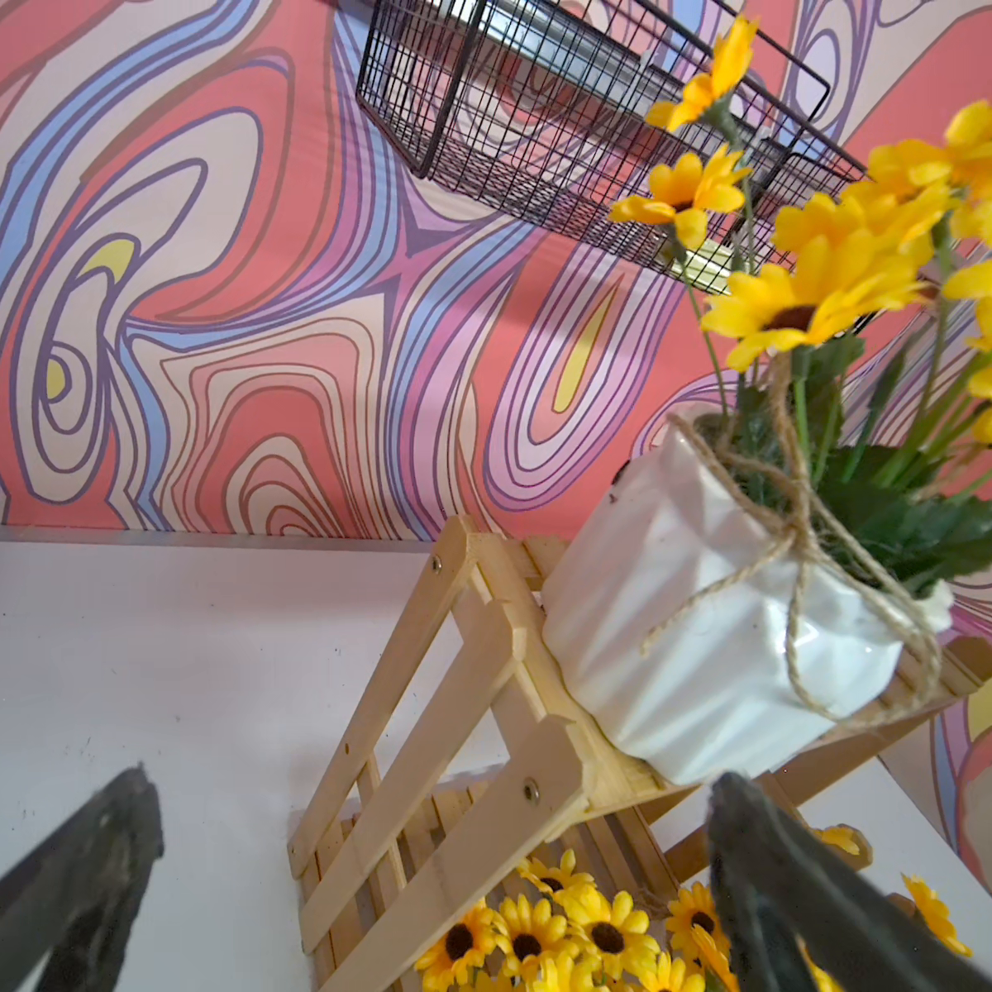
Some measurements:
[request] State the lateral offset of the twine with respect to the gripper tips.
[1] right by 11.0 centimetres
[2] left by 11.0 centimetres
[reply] 1
